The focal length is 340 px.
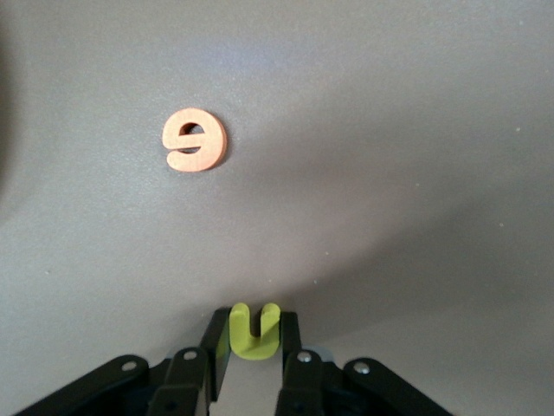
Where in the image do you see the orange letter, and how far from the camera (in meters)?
(194, 139), 0.137 meters

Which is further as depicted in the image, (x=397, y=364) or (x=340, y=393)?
(x=397, y=364)

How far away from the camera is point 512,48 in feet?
0.440

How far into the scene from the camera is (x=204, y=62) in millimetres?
140

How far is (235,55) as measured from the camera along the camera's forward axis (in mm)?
139

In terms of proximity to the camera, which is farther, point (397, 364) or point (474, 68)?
point (397, 364)

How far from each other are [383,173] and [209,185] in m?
0.076

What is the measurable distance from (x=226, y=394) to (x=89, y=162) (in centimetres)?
12.8

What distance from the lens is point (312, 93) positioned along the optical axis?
14.0cm

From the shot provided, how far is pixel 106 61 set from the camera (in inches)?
5.59

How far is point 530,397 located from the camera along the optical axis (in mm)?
159

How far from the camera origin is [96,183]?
0.151 metres

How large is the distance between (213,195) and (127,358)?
71mm

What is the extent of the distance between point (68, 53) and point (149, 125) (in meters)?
0.045

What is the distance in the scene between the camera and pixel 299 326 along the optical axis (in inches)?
5.59

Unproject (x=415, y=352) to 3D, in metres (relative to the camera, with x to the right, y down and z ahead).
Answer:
(0.065, 0.068, 0.157)

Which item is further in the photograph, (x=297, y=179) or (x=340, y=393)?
(x=297, y=179)

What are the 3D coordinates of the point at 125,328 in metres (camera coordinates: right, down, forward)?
(-0.075, 0.058, 0.162)
